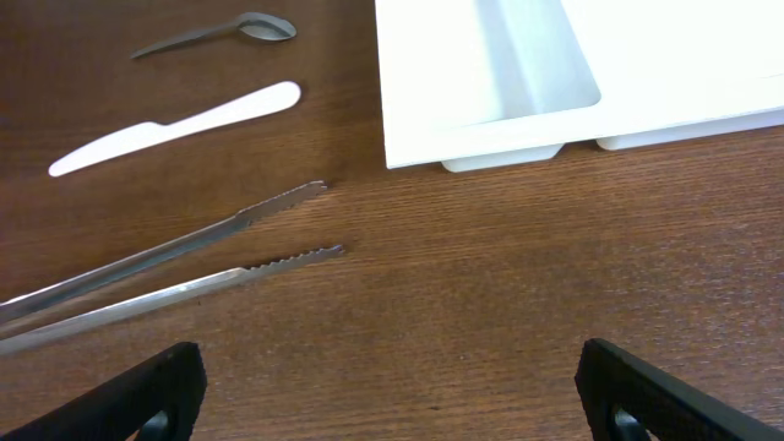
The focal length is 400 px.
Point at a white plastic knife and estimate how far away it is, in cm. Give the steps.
Position in the image: (271, 99)
Edge pixels: (54, 163), (299, 90)
Size in pixels = √((299 - 54)² + (163 - 90)²) = 256 px
Real size ≈ 17.3 cm
Depth = focal length · real size / size in pixels = 400 · 17.3 / 256 = 27.0 cm
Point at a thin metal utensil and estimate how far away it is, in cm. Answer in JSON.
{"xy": [235, 276], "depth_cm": 20.3}
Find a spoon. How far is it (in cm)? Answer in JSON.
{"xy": [265, 26], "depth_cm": 28.9}
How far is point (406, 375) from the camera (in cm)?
16.9
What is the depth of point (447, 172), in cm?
21.2
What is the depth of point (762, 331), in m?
0.15
